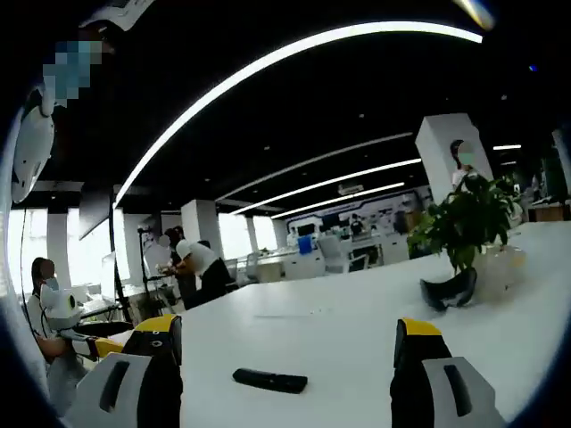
In this image, which is closer: the spot at (336, 313) or the spot at (401, 306)? The spot at (401, 306)
What is the depth value of the spot at (191, 105) in inches? A rough figure will do. Say it as you would aloud. Forty-eight inches
Tell me if the spot at (350, 246) is beyond 54 inches from the camera. Yes
